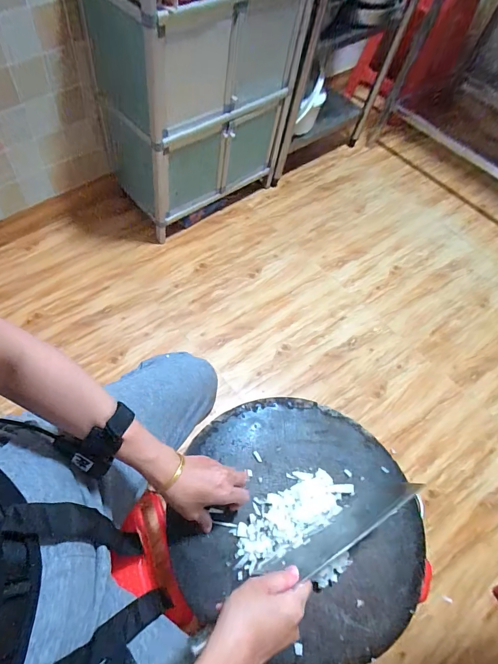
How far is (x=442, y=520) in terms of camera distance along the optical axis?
3.360 ft

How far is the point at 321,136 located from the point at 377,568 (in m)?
1.65

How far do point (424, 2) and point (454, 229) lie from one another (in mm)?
785

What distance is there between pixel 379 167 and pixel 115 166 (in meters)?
1.16

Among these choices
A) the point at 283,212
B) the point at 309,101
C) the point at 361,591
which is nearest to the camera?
the point at 361,591

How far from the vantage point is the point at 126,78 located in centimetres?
107.1

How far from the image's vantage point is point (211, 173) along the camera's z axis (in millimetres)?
1365

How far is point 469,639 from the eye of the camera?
87.6 cm

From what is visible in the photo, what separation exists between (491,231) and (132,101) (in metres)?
1.43

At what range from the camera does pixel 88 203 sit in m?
1.40

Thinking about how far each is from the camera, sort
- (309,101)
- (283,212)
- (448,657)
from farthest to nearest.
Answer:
(283,212) > (309,101) > (448,657)

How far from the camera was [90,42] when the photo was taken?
104.3cm

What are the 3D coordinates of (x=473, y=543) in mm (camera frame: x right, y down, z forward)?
(586, 578, 1002)

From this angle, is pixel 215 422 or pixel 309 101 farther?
pixel 309 101

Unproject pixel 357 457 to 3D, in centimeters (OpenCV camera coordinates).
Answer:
(15.4, 19.2, 54.9)

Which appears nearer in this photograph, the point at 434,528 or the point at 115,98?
the point at 434,528

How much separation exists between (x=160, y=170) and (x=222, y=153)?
0.809 ft

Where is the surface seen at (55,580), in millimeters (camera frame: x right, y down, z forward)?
(-173, 223, 272)

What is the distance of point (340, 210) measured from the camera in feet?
5.42

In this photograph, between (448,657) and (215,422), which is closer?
(215,422)

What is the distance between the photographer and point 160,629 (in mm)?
381

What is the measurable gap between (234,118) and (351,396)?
3.117 feet

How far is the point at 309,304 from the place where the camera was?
4.433 feet
